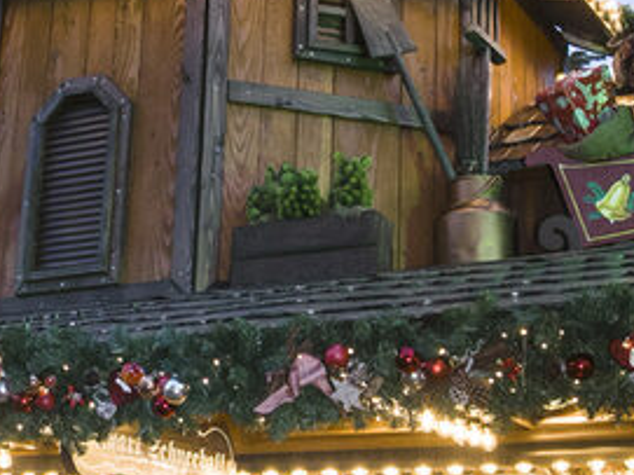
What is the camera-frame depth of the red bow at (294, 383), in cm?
662.5
